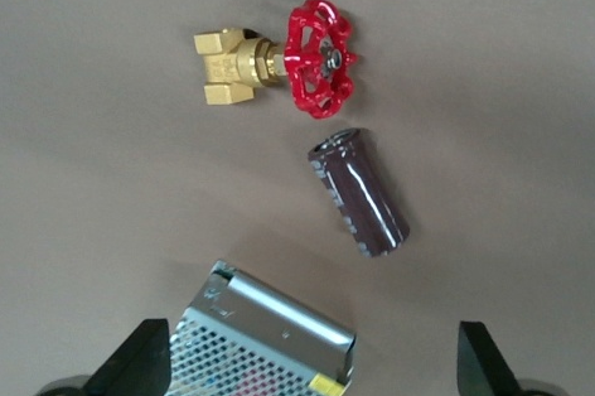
If something were placed exactly halfway between the red-handled brass valve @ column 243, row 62 and the dark brown cylindrical capacitor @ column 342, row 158, would it appear to the left of the red-handled brass valve? -> No
If every pixel's x is replaced by the image width minus x, which side of the red-handled brass valve does the dark brown cylindrical capacitor land on, right or left? -> Left
